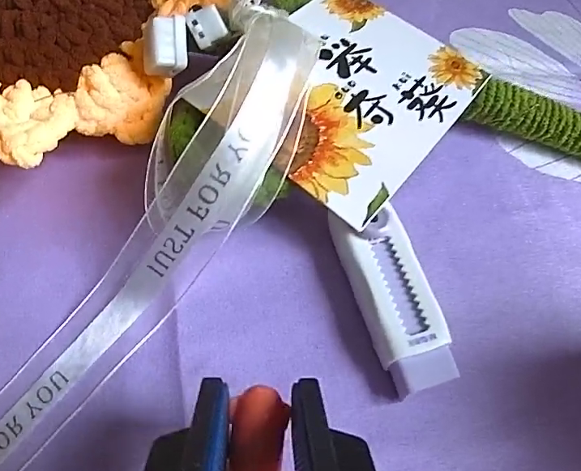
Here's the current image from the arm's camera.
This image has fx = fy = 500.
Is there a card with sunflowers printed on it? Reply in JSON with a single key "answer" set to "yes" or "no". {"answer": "yes"}
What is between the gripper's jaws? A red, rounded object
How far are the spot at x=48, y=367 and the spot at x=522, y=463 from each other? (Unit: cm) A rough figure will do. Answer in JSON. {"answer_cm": 17}
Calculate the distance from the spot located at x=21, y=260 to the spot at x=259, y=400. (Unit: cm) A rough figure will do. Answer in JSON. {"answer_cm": 13}
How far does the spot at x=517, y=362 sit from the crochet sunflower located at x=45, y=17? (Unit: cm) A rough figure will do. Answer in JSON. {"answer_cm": 23}
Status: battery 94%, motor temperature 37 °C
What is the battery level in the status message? 94%
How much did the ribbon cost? The photo doesn't show what the ribbon cost, so I can't tell.
